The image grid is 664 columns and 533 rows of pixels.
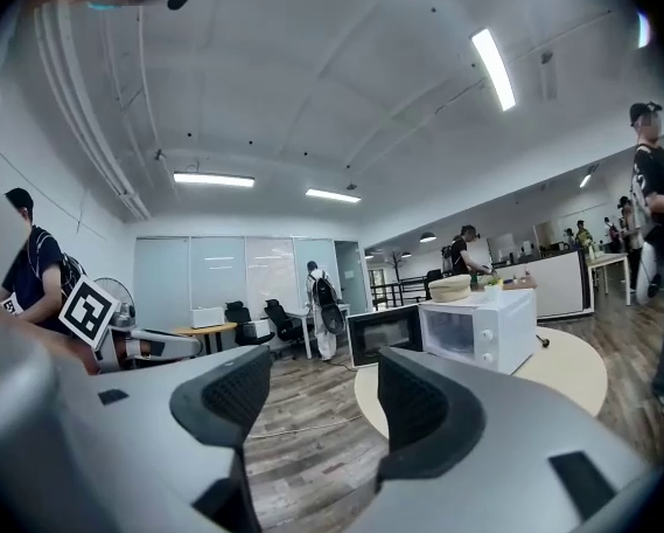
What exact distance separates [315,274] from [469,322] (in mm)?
2395

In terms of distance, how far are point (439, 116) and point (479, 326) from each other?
3.730 m

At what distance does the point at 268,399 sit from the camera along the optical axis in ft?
5.338

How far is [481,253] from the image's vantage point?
337.3cm

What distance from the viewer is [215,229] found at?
322.5 centimetres

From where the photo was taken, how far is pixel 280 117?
7.301 feet

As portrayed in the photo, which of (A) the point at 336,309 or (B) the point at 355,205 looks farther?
(B) the point at 355,205

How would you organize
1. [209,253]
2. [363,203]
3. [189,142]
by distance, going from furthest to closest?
1. [363,203]
2. [209,253]
3. [189,142]

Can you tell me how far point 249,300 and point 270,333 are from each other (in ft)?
2.941

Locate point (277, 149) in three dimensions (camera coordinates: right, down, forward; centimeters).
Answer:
(-102.0, -223.0, 286.9)

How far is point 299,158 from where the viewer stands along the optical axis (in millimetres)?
3236

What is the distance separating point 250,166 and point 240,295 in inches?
103.16

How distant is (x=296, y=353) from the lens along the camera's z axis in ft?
10.116

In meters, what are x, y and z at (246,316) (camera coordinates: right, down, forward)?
(-1.619, 0.963, 3.103)

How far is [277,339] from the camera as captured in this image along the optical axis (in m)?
3.241

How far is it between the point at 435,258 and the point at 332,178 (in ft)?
12.450

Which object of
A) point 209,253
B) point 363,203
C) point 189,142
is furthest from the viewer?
point 363,203

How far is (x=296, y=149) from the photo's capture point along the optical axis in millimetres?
2999

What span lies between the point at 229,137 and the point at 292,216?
2.313m

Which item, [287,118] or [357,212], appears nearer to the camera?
[287,118]

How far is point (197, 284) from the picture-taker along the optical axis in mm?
2821

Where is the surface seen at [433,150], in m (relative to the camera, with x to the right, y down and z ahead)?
(2.206, -2.451, 3.090)
